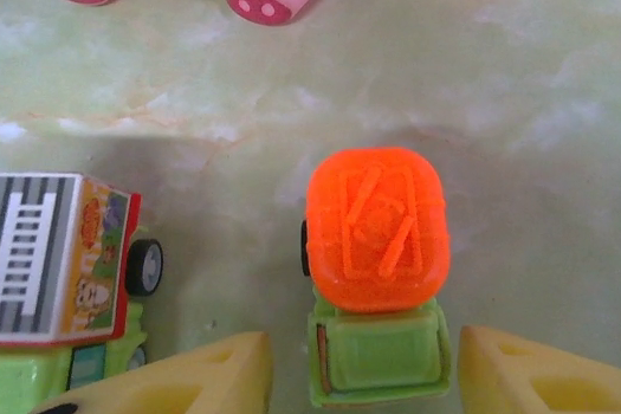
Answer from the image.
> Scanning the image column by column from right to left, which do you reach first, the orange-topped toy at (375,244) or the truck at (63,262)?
the orange-topped toy
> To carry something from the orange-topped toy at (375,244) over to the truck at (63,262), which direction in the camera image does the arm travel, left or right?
left
